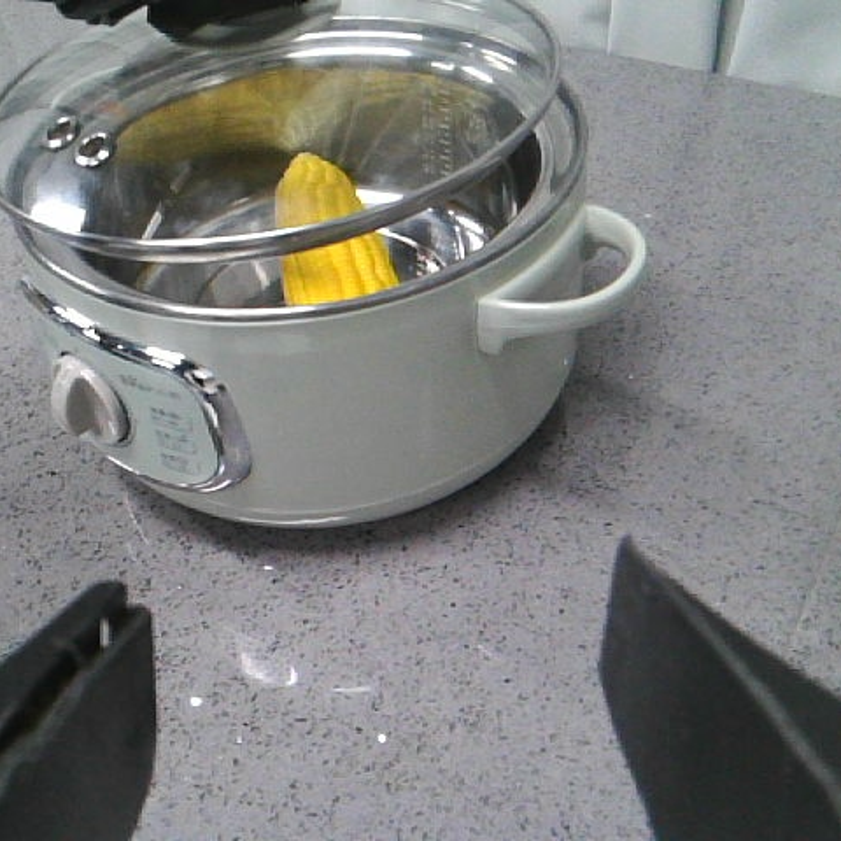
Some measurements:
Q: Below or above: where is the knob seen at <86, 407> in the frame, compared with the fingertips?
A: Above.
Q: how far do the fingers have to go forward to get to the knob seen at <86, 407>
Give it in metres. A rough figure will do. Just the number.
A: 0.21
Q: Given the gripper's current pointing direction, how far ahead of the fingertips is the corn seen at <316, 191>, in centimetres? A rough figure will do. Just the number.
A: 32
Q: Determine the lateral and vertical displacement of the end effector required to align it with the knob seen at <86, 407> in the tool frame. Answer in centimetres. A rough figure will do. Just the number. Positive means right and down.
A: [-11, 5]
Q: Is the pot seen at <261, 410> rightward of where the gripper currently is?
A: No.
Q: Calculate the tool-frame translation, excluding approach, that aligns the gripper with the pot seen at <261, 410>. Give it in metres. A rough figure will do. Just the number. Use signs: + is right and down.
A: [-0.04, 0.04]
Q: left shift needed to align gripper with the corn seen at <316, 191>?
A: Yes.
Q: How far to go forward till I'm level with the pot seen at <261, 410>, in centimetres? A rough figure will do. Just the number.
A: 19
